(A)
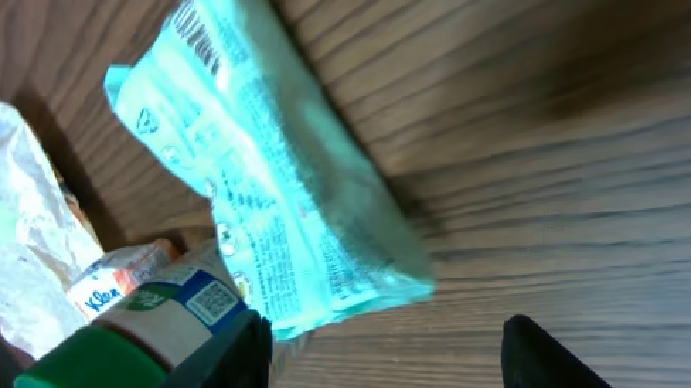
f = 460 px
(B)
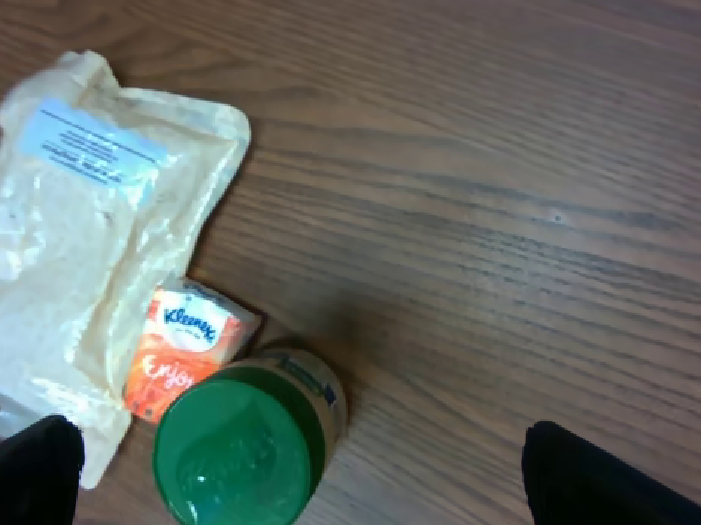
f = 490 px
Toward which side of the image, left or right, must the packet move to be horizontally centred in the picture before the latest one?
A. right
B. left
A.
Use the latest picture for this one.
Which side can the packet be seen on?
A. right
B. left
B.
